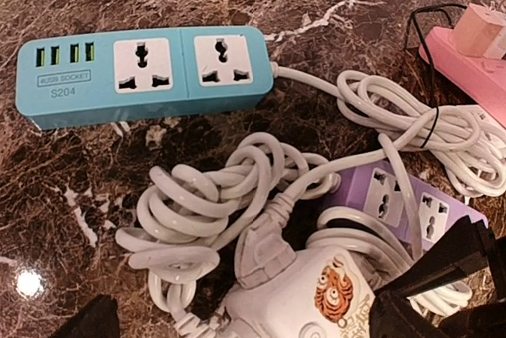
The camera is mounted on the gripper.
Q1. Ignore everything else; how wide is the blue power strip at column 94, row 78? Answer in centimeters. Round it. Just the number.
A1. 5

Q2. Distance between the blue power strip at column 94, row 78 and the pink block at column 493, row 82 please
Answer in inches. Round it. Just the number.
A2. 13

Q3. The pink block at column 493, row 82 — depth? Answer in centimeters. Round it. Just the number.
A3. 25

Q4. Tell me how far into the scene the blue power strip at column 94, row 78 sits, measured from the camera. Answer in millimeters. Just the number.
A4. 183

